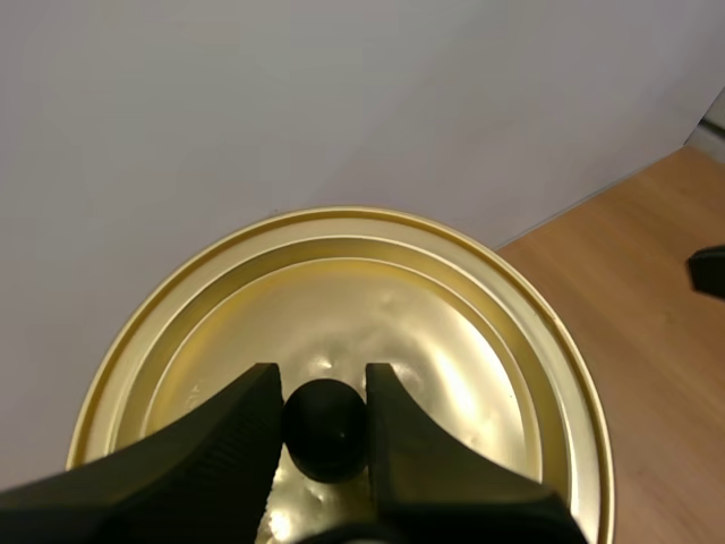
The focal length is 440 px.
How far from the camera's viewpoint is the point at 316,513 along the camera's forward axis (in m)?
0.132

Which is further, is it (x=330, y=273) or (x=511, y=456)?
(x=330, y=273)

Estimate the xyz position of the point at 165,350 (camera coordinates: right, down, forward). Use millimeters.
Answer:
(-72, 28, 154)

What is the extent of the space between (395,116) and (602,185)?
396mm

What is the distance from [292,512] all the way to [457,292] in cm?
9.1

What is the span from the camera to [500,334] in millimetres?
157

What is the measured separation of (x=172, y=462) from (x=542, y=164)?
432mm

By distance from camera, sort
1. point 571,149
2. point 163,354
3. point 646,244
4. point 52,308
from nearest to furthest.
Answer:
point 163,354
point 52,308
point 571,149
point 646,244

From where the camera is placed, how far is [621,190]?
0.573 meters

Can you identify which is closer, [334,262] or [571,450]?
[571,450]

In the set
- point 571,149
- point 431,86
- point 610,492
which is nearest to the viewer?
point 610,492

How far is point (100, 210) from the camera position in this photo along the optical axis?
0.206m

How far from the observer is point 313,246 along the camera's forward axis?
0.167 meters

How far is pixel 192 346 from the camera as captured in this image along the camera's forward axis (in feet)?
0.524

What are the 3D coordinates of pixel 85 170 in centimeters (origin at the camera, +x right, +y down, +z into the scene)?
(-12.3, -4.3, 18.8)

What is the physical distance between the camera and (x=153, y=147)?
198mm

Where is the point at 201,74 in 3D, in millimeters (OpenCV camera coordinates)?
(-72, -84, 186)

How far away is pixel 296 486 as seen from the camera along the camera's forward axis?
13.5 cm

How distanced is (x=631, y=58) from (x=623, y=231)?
0.724 feet

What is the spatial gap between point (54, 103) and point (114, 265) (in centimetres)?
9.7

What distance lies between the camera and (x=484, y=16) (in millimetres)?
252

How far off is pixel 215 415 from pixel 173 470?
23mm

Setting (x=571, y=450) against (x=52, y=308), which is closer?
(x=571, y=450)
